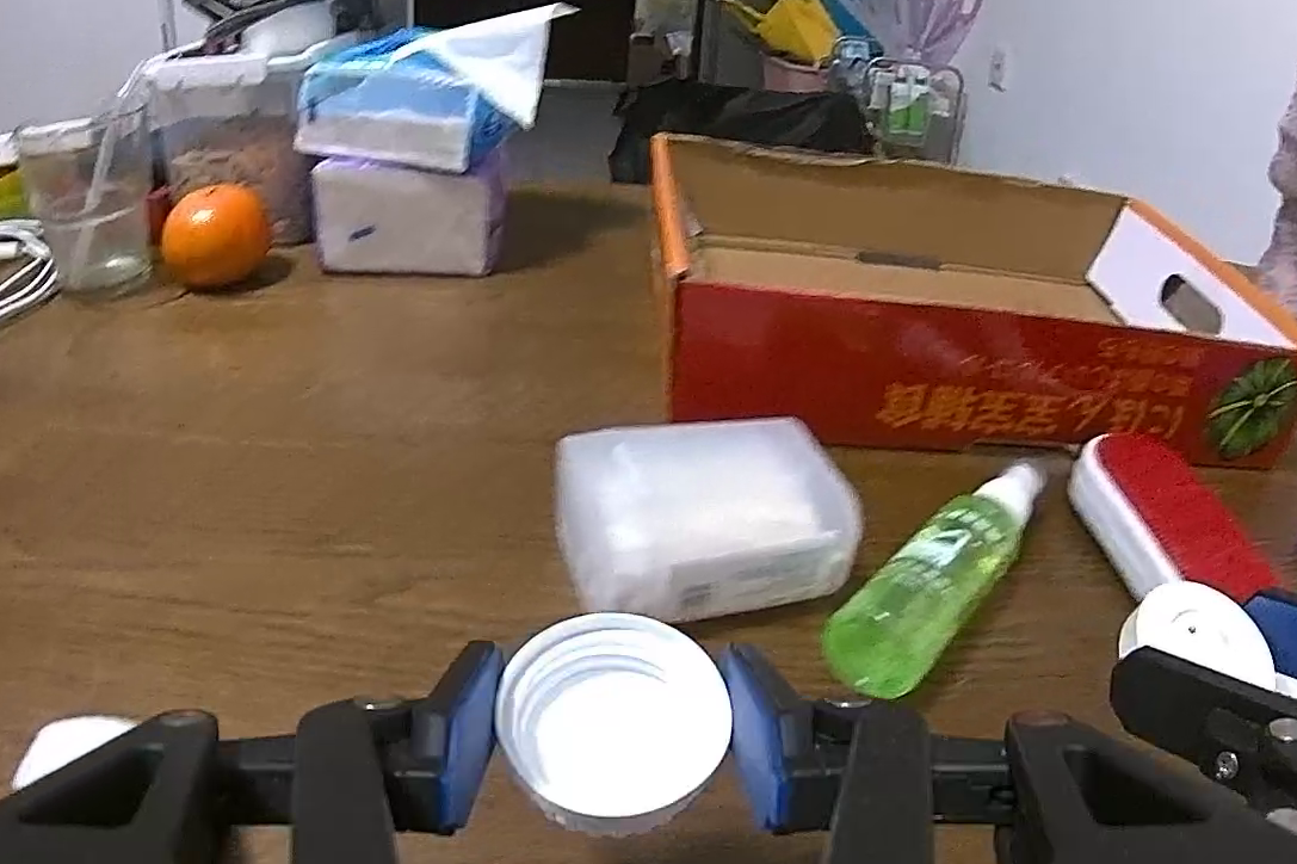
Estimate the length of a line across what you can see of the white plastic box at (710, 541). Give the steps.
Real span ≈ 6.5 cm
Edges: (702, 422), (716, 619)
Span in the image = √((716 - 702)² + (619 - 422)²) = 197 px
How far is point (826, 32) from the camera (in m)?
2.39
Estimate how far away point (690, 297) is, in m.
0.33
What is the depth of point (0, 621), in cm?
24.9
